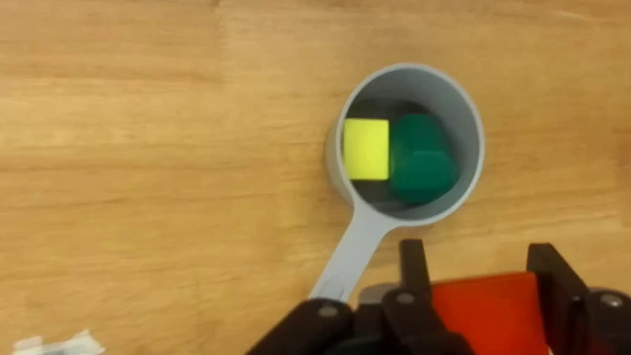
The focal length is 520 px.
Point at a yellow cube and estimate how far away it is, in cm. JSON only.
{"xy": [365, 135], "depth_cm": 29.3}
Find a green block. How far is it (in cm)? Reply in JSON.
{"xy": [421, 158], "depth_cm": 28.9}
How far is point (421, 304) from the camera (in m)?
0.124
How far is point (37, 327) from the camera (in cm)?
27.8
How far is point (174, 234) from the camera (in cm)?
29.9
